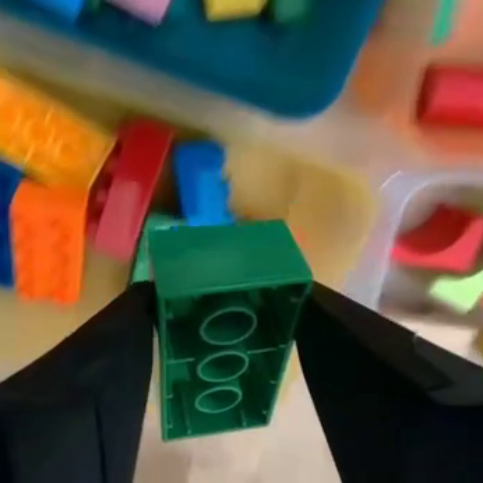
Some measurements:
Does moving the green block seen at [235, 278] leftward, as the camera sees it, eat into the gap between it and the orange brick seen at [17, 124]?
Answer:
Yes
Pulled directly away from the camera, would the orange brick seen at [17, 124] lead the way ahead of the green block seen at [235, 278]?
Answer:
Yes
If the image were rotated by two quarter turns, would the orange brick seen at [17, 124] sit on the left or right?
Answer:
Right
